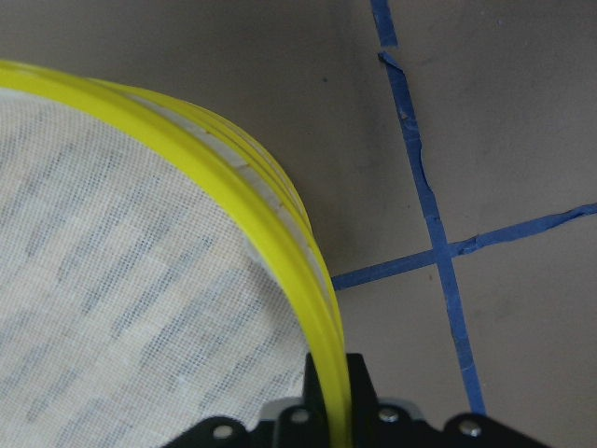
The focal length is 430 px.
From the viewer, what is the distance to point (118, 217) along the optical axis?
14.8cm

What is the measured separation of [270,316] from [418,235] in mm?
160

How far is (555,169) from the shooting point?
0.276 metres

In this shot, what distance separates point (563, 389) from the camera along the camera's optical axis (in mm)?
304

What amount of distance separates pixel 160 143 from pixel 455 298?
238 millimetres

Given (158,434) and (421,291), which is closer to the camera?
(158,434)

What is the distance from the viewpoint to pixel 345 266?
28.7 centimetres

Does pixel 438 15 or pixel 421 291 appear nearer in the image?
pixel 438 15

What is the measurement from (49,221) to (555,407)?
0.336m

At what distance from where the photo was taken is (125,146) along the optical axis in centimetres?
14.0

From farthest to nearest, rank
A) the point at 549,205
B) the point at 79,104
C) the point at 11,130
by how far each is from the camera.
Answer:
the point at 549,205 → the point at 11,130 → the point at 79,104

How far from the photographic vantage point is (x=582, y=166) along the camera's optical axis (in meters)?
0.275

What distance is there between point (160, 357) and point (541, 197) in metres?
0.248

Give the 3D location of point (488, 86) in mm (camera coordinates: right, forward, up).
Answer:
(115, 266, 85)

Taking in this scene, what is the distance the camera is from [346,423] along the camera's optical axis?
127 mm

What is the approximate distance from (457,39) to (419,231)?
4.68 inches

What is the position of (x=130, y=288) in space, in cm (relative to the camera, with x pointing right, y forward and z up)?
(-6.1, 15.5, -2.3)

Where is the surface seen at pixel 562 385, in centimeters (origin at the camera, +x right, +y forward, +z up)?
(18.4, 30.3, -11.4)

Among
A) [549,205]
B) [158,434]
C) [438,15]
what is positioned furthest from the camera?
[549,205]

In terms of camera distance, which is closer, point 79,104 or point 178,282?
point 79,104

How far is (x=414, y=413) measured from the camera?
117 mm

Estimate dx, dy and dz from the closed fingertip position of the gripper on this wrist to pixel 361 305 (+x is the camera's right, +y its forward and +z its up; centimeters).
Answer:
(2.9, 13.1, 0.3)

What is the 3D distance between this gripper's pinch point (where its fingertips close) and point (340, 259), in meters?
0.131

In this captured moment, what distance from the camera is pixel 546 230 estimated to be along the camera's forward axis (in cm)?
28.3

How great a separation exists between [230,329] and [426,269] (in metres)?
0.172

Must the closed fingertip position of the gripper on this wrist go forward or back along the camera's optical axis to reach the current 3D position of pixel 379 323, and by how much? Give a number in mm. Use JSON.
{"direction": "forward", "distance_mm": 134}

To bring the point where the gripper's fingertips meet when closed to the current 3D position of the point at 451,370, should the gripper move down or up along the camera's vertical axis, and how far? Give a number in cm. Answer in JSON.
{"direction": "down", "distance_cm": 4.3}
